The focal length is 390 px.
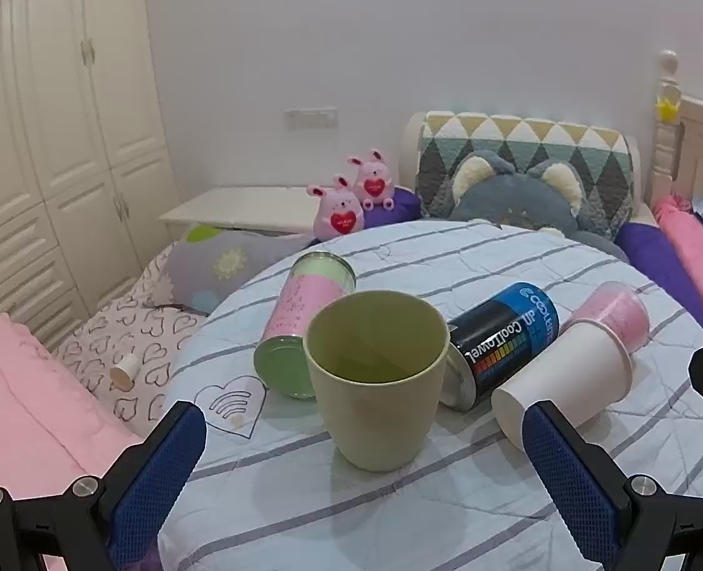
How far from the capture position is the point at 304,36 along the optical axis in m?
1.247

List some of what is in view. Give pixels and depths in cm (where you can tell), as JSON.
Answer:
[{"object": "round worktop", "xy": [370, 570], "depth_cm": 17.1}, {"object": "green cup", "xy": [377, 377]}, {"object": "dark can", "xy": [502, 345], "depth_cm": 25.3}]

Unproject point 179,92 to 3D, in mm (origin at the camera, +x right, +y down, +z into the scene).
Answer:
(-868, -970, 1619)

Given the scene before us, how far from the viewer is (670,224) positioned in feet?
2.684

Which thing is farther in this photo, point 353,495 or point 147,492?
point 353,495

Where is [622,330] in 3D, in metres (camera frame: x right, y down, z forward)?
(0.215, 0.035, 0.250)

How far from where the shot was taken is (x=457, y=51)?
1.060 meters

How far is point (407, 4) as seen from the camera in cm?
103.5

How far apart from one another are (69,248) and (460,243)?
1.708 meters

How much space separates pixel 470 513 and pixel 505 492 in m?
0.027

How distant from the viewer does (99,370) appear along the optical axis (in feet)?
3.189

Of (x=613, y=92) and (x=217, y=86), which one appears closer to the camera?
(x=613, y=92)

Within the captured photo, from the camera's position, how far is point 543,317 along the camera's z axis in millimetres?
274

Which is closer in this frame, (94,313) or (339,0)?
(339,0)

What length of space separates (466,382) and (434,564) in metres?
0.121

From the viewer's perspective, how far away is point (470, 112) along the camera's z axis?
1155 millimetres

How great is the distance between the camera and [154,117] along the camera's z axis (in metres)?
1.703

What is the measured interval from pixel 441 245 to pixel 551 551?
0.394m
